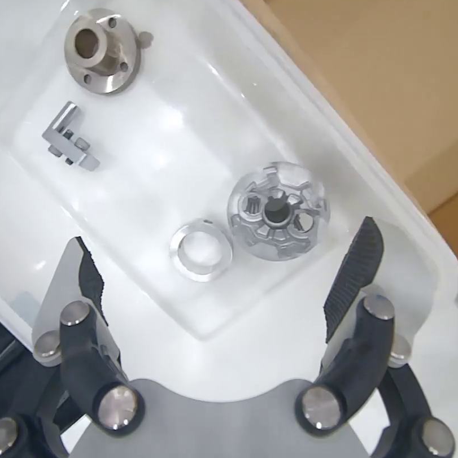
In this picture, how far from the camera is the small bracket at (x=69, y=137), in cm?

21.3 cm

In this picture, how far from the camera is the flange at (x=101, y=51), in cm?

18.2 cm

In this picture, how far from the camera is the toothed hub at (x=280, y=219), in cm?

16.8 cm

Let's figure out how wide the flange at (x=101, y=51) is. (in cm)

5.5 cm

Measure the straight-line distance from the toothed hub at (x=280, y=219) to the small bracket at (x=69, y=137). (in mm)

181 mm

